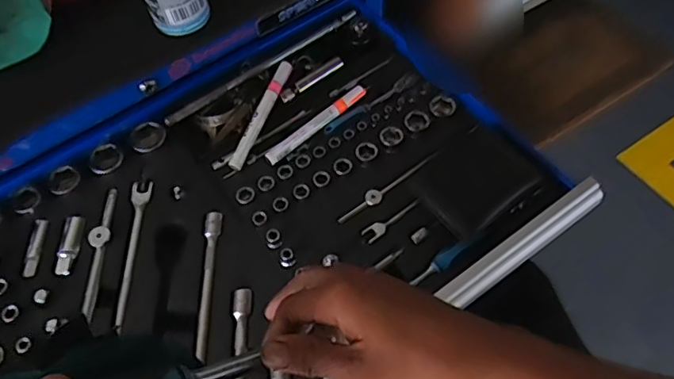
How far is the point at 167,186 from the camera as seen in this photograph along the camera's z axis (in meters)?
0.64

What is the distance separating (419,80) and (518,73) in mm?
1323

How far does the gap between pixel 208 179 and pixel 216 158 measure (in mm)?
29

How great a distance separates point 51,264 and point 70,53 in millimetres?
253

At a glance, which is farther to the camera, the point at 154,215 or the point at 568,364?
the point at 154,215

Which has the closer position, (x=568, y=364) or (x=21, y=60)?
(x=568, y=364)

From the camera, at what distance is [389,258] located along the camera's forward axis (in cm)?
57.3

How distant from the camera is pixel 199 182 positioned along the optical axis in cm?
63.2

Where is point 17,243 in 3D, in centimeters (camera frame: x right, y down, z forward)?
(-34.0, 5.8, 60.1)

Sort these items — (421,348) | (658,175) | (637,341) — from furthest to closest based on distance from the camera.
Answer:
1. (637,341)
2. (658,175)
3. (421,348)

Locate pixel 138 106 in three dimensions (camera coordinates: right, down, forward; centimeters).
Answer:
(-24.1, -10.1, 68.5)

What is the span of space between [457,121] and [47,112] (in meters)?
0.48

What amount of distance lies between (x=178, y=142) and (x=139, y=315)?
0.687 ft

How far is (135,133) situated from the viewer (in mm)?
668

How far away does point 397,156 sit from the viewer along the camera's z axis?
0.64 meters

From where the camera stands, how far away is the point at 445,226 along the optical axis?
22.46 inches

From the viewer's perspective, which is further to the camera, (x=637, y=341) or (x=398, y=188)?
(x=637, y=341)

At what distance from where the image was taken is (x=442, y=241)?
0.57 m

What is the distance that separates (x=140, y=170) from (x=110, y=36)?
0.18m

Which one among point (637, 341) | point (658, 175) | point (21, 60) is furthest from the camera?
point (637, 341)

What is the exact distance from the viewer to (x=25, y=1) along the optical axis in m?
0.62

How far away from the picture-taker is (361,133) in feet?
2.11

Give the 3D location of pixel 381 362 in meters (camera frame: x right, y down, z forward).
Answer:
(0.026, 0.100, 0.327)
